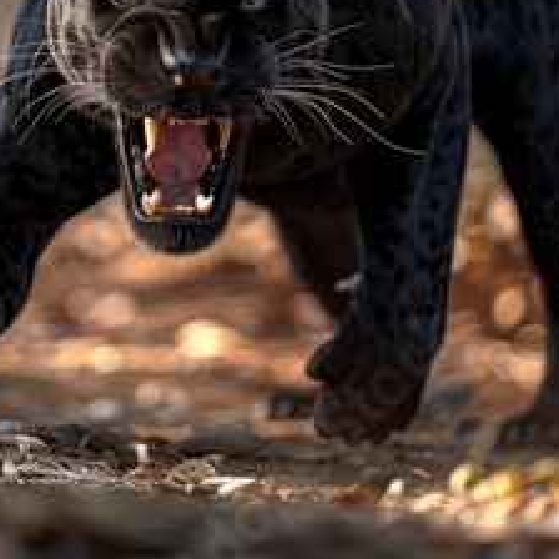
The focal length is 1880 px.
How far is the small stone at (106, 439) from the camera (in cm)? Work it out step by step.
Opposite edges: (83, 442), (127, 440)
Real size: about 9.0 cm
Size in the image = sqrt((127 - 83)^2 + (442 - 440)^2) = 44 px
Distance = focal length * real size / size in the image = 1880 * 9.0 / 44 = 384.5 cm
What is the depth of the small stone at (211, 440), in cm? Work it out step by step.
Opposite edges: (170, 446), (265, 443)
Real size: about 21.3 cm
Size in the image = sqrt((265 - 170)^2 + (446 - 443)^2) = 95 px
Distance = focal length * real size / size in the image = 1880 * 21.3 / 95 = 421.5 cm
